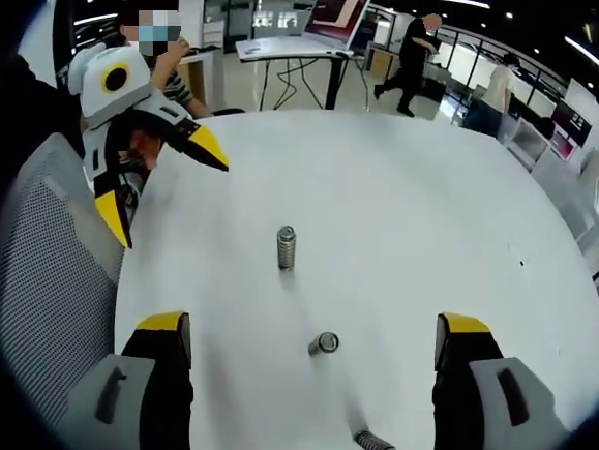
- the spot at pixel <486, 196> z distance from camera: 339 millimetres
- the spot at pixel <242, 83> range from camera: 2595 millimetres
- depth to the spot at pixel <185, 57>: 1215 millimetres
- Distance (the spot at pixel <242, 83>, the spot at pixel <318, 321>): 3315 millimetres
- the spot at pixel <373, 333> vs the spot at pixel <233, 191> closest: the spot at pixel <373, 333>
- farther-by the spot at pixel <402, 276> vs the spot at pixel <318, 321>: 33 millimetres
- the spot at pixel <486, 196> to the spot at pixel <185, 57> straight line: 2067 millimetres
